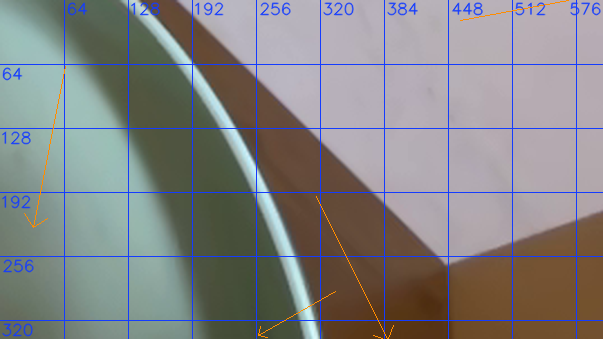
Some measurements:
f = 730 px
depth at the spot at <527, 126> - 29.9 inches
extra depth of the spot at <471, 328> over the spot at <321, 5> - 7.7 inches
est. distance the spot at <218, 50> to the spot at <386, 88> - 6.7 inches
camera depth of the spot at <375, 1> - 25.8 inches
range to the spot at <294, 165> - 28.4 inches
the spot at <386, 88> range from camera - 28.7 inches
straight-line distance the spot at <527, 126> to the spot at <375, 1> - 8.9 inches
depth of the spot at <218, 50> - 27.0 inches
